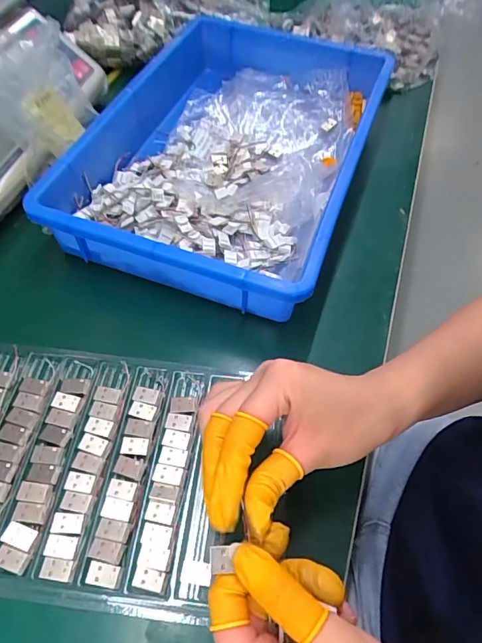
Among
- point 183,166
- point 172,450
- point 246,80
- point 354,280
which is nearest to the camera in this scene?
point 172,450

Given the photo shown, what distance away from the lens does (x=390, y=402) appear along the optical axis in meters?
0.265

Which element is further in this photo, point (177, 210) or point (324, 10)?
point (324, 10)

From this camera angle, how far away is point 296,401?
0.245 metres

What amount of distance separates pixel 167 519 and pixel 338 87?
489 millimetres

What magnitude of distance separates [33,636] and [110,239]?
0.262 meters

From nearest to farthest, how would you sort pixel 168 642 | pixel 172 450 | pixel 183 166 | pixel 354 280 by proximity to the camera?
1. pixel 168 642
2. pixel 172 450
3. pixel 354 280
4. pixel 183 166

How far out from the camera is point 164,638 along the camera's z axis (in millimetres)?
265

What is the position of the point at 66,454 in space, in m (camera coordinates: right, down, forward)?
(-0.120, 0.091, 0.317)

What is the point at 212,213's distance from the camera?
43.6 centimetres

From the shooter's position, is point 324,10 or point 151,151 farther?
point 324,10

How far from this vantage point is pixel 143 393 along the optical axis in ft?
1.125

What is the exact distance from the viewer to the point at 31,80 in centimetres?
39.8

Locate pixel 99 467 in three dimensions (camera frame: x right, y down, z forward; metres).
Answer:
(-0.096, 0.099, 0.313)

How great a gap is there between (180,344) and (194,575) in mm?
197

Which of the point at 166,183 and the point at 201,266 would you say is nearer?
the point at 201,266

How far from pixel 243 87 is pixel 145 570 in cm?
50.2

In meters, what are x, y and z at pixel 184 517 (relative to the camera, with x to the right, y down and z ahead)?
(-0.036, 0.126, 0.297)

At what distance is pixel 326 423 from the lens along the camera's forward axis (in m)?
0.250

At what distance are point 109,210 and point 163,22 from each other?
294mm

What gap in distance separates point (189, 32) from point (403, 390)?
490 mm

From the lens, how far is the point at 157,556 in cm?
28.3

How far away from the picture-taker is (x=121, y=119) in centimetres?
46.4
